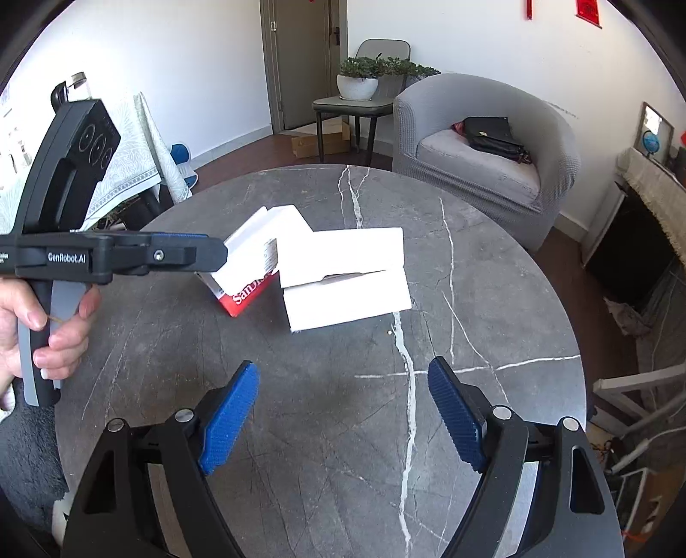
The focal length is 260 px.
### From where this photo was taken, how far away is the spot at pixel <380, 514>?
I'd estimate 9.6 centimeters.

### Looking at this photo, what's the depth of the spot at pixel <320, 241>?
About 15.1 centimeters.

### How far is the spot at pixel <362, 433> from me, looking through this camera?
Depth: 12.7 centimeters.

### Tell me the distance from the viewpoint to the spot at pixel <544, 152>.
About 67.3 centimeters from the camera.

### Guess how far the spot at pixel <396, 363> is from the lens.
The depth is 15.3 centimeters.

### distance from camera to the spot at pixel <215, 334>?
16.8 centimeters or so.

